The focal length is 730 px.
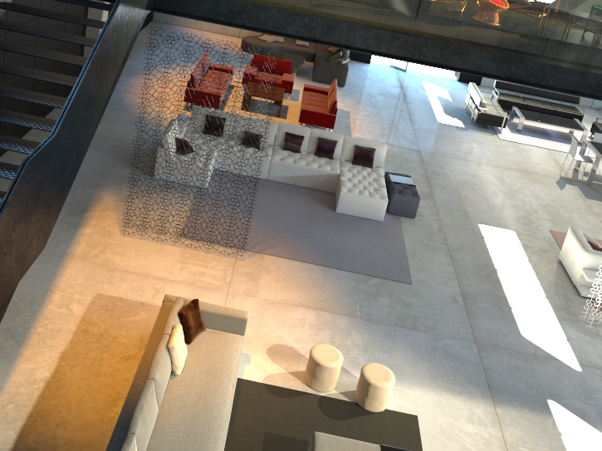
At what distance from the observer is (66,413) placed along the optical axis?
7932mm

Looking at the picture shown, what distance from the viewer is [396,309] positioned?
35.7 ft

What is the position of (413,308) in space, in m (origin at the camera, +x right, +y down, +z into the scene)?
(1.61, 1.16, 10.99)

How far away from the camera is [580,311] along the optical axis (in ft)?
39.0

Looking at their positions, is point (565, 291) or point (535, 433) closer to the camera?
point (535, 433)

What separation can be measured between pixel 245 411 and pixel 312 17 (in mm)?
4854

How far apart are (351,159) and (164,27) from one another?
10.3m

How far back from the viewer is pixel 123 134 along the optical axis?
46.5 feet

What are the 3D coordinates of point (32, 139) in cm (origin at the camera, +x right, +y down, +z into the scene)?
(-495, -156, 1322)

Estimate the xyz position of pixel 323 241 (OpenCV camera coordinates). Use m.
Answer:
(0.36, 0.24, 12.13)

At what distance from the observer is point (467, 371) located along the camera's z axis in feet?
32.7

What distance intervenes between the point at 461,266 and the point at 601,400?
9.96 feet

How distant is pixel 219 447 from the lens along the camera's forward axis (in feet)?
24.6

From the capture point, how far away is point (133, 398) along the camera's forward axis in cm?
745

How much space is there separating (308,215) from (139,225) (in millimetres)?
2981

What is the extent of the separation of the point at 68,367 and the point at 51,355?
10.6 inches

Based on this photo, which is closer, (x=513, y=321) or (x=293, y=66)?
(x=513, y=321)

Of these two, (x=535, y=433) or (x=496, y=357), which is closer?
(x=535, y=433)

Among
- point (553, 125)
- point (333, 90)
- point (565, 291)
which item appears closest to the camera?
point (565, 291)

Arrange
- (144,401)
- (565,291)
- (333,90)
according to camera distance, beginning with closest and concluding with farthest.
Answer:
(144,401), (565,291), (333,90)

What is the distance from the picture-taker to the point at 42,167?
253 inches

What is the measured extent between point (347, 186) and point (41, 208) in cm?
718

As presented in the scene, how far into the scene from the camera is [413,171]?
15491 mm
